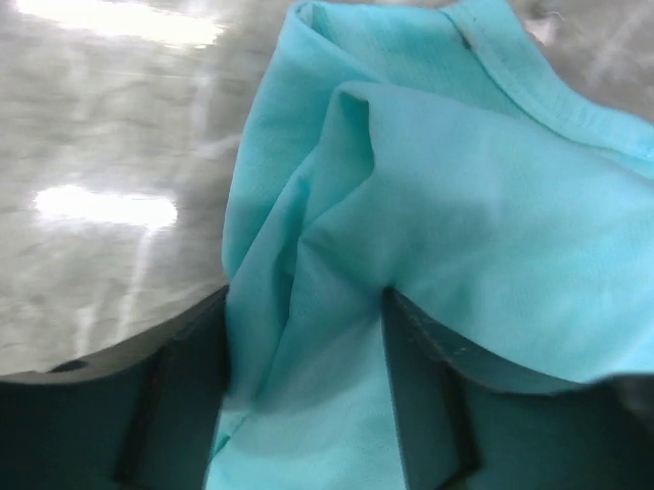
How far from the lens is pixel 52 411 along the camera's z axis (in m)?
0.050

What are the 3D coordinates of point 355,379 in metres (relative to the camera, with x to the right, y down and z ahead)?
(0.011, 0.049, 0.149)

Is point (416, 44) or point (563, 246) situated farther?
point (563, 246)

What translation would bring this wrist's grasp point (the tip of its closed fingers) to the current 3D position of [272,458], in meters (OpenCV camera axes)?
(-0.015, 0.064, 0.004)

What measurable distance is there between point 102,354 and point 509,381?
79 mm

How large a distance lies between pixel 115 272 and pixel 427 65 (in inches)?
5.00

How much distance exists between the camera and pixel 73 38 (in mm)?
113

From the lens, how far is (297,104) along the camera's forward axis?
121 millimetres

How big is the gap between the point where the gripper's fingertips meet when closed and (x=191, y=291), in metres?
0.044

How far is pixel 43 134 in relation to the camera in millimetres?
121

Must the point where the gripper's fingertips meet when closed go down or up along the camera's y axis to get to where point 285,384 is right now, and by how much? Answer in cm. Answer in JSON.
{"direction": "down", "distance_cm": 3.1}

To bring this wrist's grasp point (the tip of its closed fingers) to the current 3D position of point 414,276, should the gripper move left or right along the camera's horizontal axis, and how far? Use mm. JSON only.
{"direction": "right", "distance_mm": 37}

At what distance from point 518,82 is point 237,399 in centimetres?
14.5

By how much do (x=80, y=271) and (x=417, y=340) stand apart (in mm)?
118

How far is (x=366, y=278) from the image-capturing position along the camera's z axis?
5.34 inches

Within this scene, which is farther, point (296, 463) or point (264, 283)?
point (296, 463)

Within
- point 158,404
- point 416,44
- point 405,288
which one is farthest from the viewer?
point 405,288

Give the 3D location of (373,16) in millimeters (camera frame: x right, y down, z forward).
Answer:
(14, -69, 118)

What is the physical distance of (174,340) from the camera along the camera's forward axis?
0.300ft

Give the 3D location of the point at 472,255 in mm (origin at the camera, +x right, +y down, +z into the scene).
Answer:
(52, 3, 141)

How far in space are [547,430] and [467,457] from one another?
2.3 centimetres

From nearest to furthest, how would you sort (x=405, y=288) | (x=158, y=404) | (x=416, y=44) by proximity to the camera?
(x=158, y=404), (x=416, y=44), (x=405, y=288)

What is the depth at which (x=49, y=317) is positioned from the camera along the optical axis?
0.145 m

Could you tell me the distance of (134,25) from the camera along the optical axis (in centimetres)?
11.4

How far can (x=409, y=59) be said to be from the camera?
0.405 ft

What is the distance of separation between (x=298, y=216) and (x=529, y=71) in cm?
9.0
